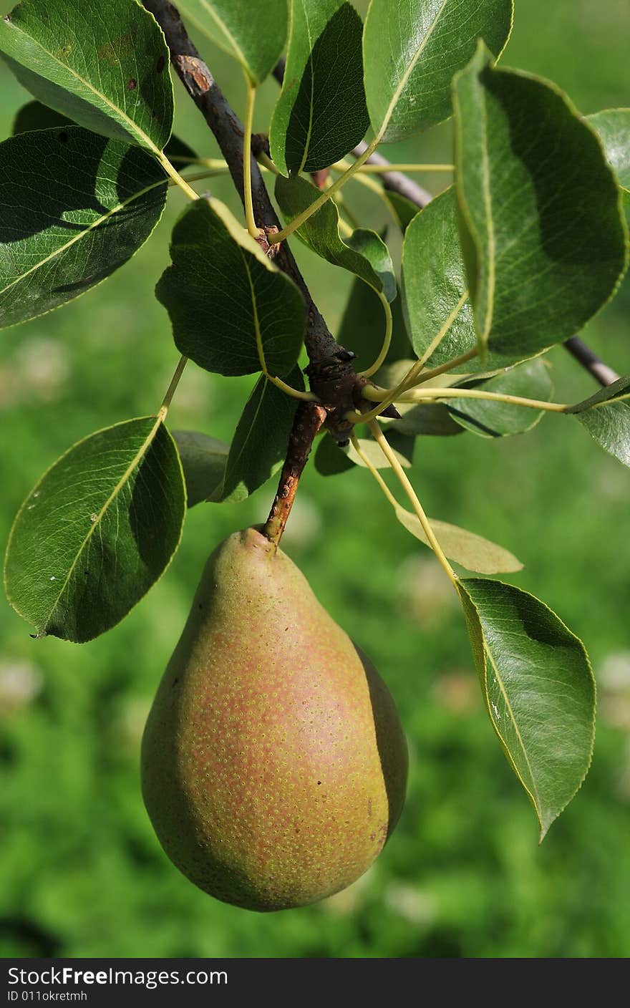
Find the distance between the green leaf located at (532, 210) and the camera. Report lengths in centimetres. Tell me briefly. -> Approximately 32.7 cm.
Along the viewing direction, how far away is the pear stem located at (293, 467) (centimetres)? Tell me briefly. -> Around 40.2 cm.
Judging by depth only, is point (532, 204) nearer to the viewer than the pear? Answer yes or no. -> Yes.
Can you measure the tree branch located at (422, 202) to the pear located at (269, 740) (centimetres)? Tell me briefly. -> About 18.7 cm.
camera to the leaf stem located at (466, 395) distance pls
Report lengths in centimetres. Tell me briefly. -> 40.6 cm from the camera.
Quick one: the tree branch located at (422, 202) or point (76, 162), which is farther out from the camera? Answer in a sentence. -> The tree branch located at (422, 202) is further away.
